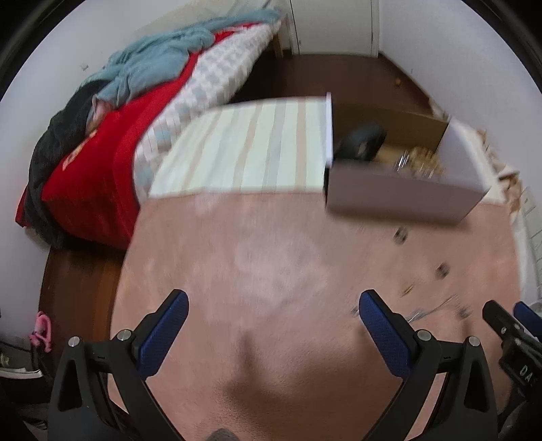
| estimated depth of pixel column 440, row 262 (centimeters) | 17 |
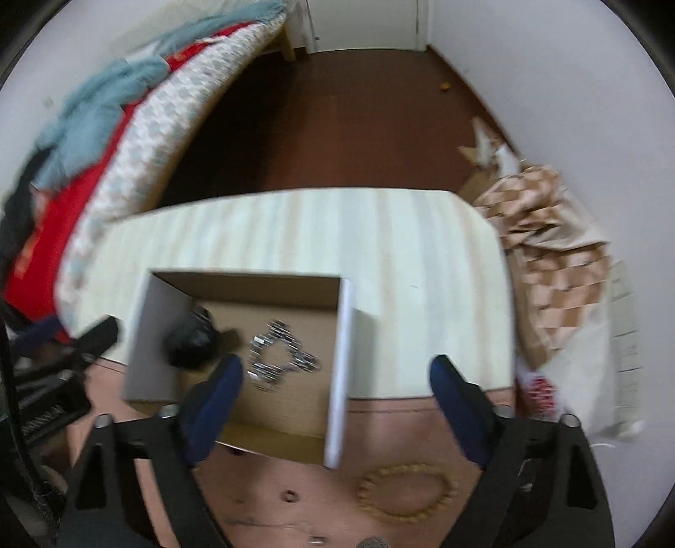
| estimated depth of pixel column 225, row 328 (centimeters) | 23 |
